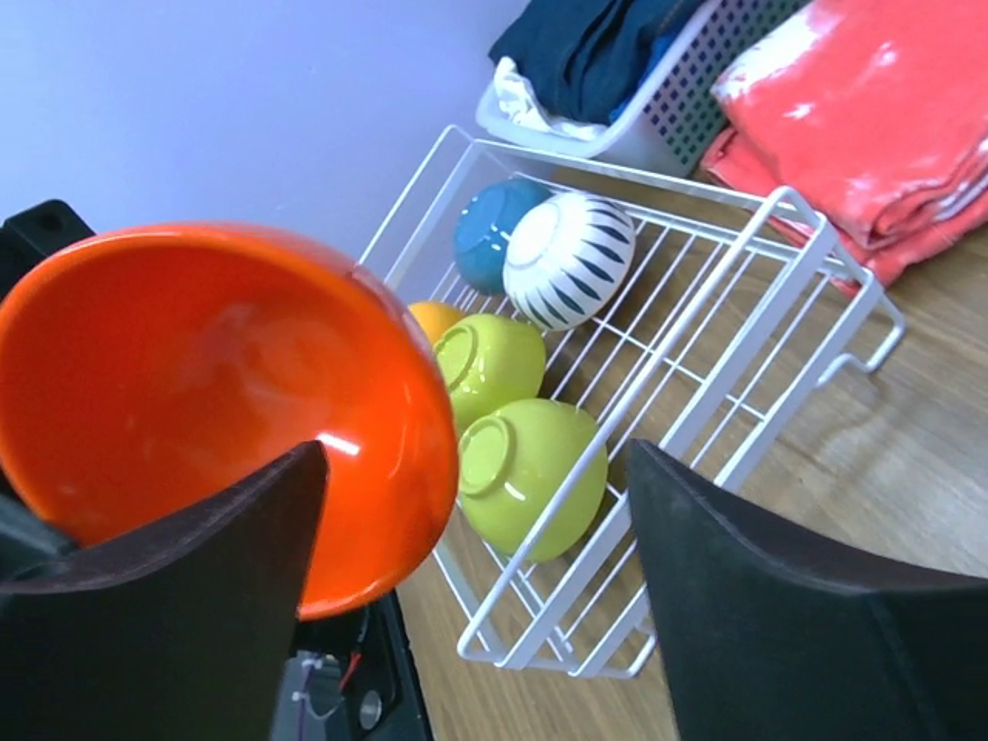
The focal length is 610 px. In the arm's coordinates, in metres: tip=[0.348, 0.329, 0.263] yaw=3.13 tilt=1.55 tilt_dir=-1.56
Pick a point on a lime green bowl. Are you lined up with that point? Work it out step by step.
Lime green bowl: at (519, 451)
Going straight down, the gripper lands at: (473, 453)
Gap right in the picture ≈ -0.122 m (measured parallel to the ground, though from here the point appears right of the landing spot)
Gap up in the picture ≈ 0.115 m
Picture right, in the arm's axes = (cos(yaw), sin(yaw)) = (cos(3.13), sin(3.13)) = (-1.000, 0.012)
Picture up, in the arm's axes = (-sin(yaw), cos(yaw)) = (-0.012, -1.000)
Move = gap right × picture right + gap up × picture up = -0.122 × (-1.000, 0.012) + 0.115 × (-0.012, -1.000) = (0.121, -0.116) m
Target = tip + move = (0.348, 0.329) + (0.121, -0.116) = (0.469, 0.213) m
Distance to move = √(0.121² + (-0.116)²) = 0.168 m
Lined up (within 0.02 m)? 0.168 ≥ 0.02, so no
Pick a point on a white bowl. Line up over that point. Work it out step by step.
White bowl: at (571, 247)
Going straight down, the gripper lands at: (473, 453)
Gap right in the picture ≈ -0.066 m (measured parallel to the ground, though from here the point appears right of the landing spot)
Gap up in the picture ≈ 0.256 m
Picture right, in the arm's axes = (cos(yaw), sin(yaw)) = (cos(3.13), sin(3.13)) = (-1.000, 0.012)
Picture up, in the arm's axes = (-sin(yaw), cos(yaw)) = (-0.012, -1.000)
Move = gap right × picture right + gap up × picture up = -0.066 × (-1.000, 0.012) + 0.256 × (-0.012, -1.000) = (0.063, -0.257) m
Target = tip + move = (0.348, 0.329) + (0.063, -0.257) = (0.411, 0.072) m
Distance to move = √(0.063² + (-0.257)²) = 0.265 m
Lined up to begin with (within 0.02 m)? 0.265 ≥ 0.02, so no
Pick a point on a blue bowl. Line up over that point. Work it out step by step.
Blue bowl: at (488, 219)
Going straight down, the gripper lands at: (473, 453)
Gap right in the picture ≈ -0.148 m (measured parallel to the ground, though from here the point appears right of the landing spot)
Gap up in the picture ≈ 0.360 m
Picture right, in the arm's axes = (cos(yaw), sin(yaw)) = (cos(3.13), sin(3.13)) = (-1.000, 0.012)
Picture up, in the arm's axes = (-sin(yaw), cos(yaw)) = (-0.012, -1.000)
Move = gap right × picture right + gap up × picture up = -0.148 × (-1.000, 0.012) + 0.360 × (-0.012, -1.000) = (0.144, -0.362) m
Target = tip + move = (0.348, 0.329) + (0.144, -0.362) = (0.492, -0.033) m
Distance to move = √(0.144² + (-0.362)²) = 0.390 m
Lined up to begin with (within 0.02 m)? 0.390 ≥ 0.02, so no
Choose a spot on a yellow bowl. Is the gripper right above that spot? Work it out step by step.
Yellow bowl: at (434, 315)
Going straight down, the gripper lands at: (473, 453)
Gap right in the picture ≈ -0.233 m
Gap up in the picture ≈ 0.310 m
Picture right, in the arm's axes = (cos(yaw), sin(yaw)) = (cos(3.13), sin(3.13)) = (-1.000, 0.012)
Picture up, in the arm's axes = (-sin(yaw), cos(yaw)) = (-0.012, -1.000)
Move = gap right × picture right + gap up × picture up = -0.233 × (-1.000, 0.012) + 0.310 × (-0.012, -1.000) = (0.229, -0.313) m
Target = tip + move = (0.348, 0.329) + (0.229, -0.313) = (0.577, 0.016) m
Distance to move = √(0.229² + (-0.313)²) = 0.388 m
Lined up (within 0.02 m)? 0.388 ≥ 0.02, so no
